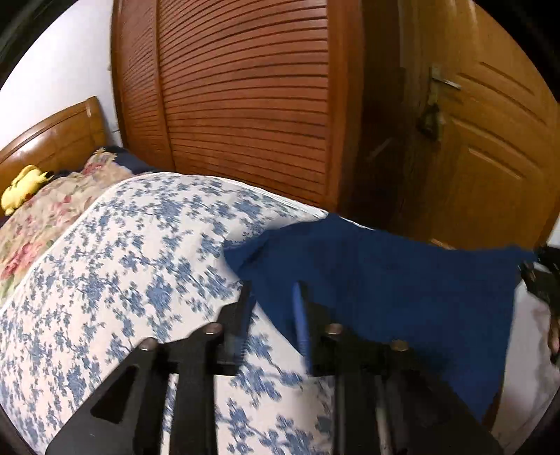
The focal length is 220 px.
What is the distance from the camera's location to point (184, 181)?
46.8cm

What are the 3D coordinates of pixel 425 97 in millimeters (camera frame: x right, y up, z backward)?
(517, 474, -487)

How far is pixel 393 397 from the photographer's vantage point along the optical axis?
46mm

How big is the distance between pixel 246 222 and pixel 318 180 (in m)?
0.15

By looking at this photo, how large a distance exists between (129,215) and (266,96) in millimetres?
365

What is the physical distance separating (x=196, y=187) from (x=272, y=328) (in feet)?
1.11

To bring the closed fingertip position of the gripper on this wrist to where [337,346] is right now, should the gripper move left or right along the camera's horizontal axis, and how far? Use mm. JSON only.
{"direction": "right", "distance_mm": 23}

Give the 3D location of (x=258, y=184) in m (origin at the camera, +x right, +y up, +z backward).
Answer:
(-0.035, 0.119, -0.491)

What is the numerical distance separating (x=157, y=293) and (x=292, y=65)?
0.42m

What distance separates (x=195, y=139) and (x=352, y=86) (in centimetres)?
45.4

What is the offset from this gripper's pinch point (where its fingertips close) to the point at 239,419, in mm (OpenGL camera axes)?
(-34, -149, -28)

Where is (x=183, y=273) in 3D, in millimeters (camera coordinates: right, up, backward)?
(-130, -54, -292)

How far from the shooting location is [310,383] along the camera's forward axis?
7.15 inches

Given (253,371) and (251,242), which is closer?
(253,371)

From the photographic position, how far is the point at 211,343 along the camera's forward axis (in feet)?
0.23

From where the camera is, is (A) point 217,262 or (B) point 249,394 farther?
(A) point 217,262

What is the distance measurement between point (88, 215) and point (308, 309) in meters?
0.60

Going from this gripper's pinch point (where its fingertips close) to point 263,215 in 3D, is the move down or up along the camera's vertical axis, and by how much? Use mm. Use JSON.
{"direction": "up", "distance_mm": 70}

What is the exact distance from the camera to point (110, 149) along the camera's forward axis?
93.5 centimetres

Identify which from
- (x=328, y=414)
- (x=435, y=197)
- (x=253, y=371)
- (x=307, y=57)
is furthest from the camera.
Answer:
(x=435, y=197)

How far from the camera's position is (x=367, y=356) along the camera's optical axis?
0.07 meters

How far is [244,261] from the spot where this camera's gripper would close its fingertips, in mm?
173

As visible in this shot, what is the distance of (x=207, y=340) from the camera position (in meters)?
0.07

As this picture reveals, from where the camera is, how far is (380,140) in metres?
0.46

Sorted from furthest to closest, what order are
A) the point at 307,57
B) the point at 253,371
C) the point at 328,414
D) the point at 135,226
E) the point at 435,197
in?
the point at 435,197, the point at 135,226, the point at 307,57, the point at 253,371, the point at 328,414

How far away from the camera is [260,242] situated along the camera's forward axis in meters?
0.32

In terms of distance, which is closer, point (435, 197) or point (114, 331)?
point (114, 331)
